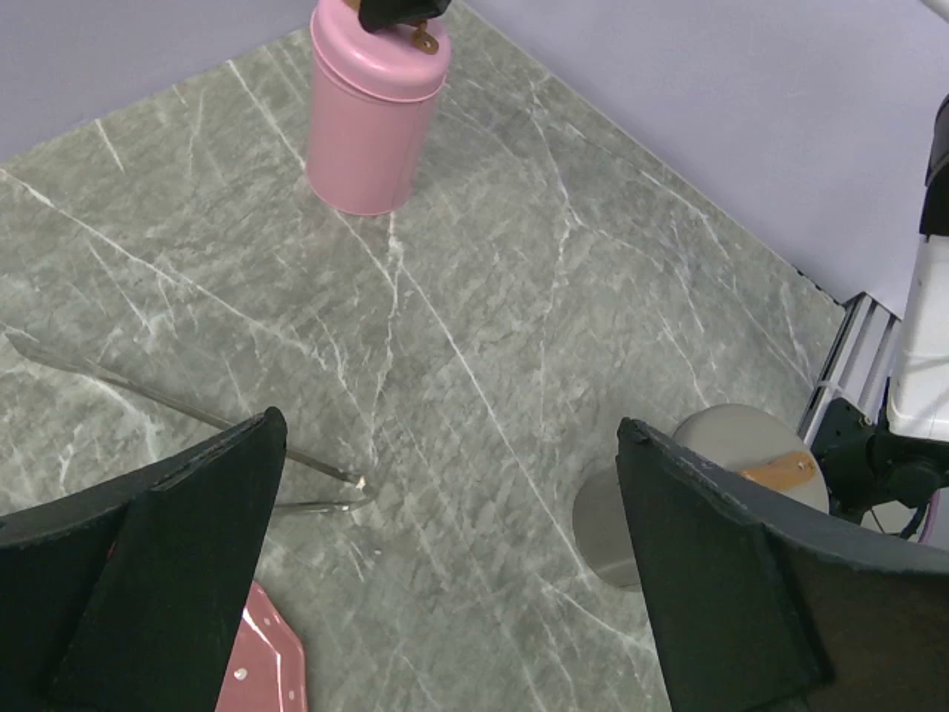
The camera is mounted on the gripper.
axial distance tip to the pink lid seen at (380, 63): 36 cm
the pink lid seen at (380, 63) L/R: Left
